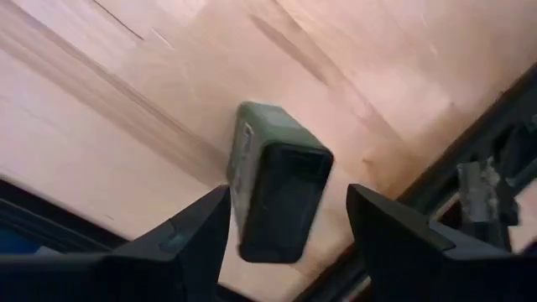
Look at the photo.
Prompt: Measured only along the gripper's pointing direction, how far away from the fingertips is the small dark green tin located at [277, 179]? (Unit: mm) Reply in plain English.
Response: Looking down the gripper's axis, the fingertips are behind the small dark green tin located at [277, 179] by 13 millimeters.

